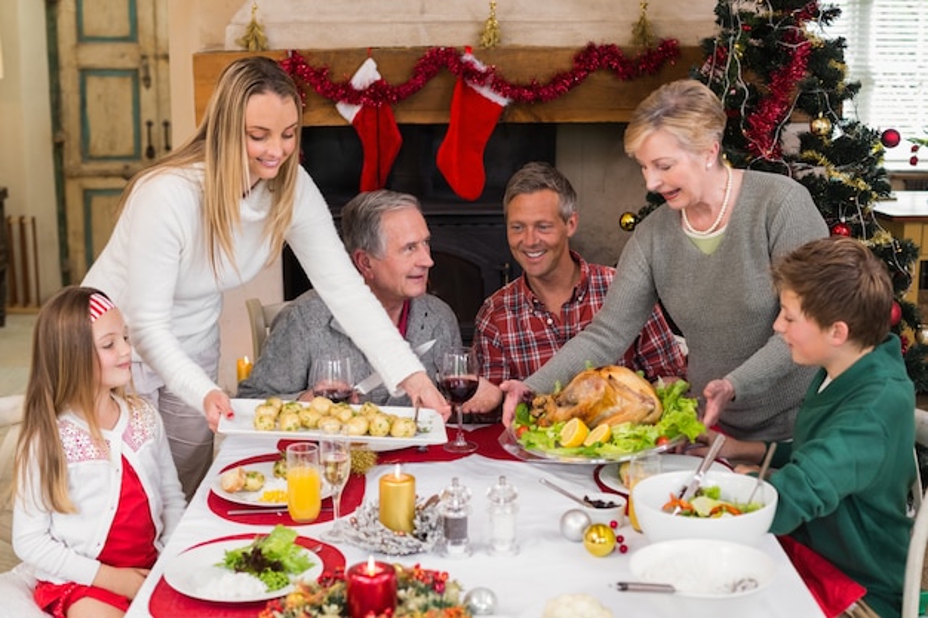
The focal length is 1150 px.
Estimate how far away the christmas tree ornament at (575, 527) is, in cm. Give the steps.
Edge pixels: (575, 508), (575, 542)
Physical span ≈ 5.2 cm
Apparent span = 542 - 508 = 34 px
Depth = focal length × physical span / apparent span = 1150 × 5.2 / 34 = 175.9 cm
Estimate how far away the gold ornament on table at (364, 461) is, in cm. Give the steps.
Edge pixels: (364, 444), (364, 474)
Physical span ≈ 5.4 cm
Apparent span = 474 - 444 = 30 px
Depth = focal length × physical span / apparent span = 1150 × 5.4 / 30 = 207.0 cm
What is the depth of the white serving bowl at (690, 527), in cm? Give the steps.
Edge pixels: (631, 500), (777, 503)
Physical span ≈ 19.8 cm
Apparent span = √((777 - 631)² + (503 - 500)²) = 146 px
Depth = focal length × physical span / apparent span = 1150 × 19.8 / 146 = 156.0 cm
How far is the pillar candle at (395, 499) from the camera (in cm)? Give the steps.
Edge pixels: (397, 464), (397, 533)
Physical span ≈ 10.5 cm
Apparent span = 533 - 464 = 69 px
Depth = focal length × physical span / apparent span = 1150 × 10.5 / 69 = 175.0 cm
